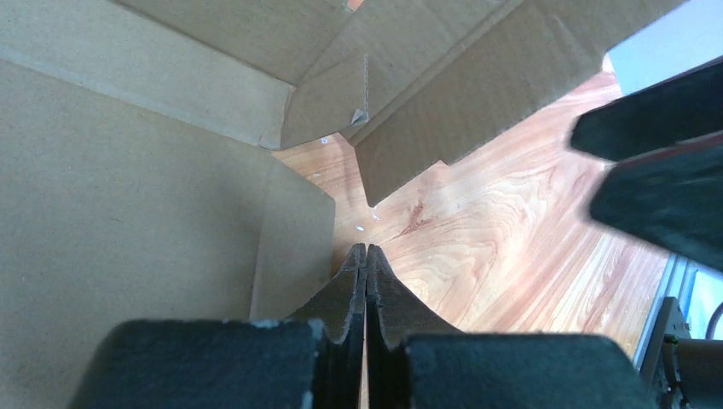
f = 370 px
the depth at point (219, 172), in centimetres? 12.2 cm
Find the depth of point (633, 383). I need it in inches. 1.2 in
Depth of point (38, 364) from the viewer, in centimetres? 8.5 cm
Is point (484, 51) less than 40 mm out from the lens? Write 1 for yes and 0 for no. 0
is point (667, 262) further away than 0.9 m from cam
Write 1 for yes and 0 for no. 0
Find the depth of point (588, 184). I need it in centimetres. 35.0 cm
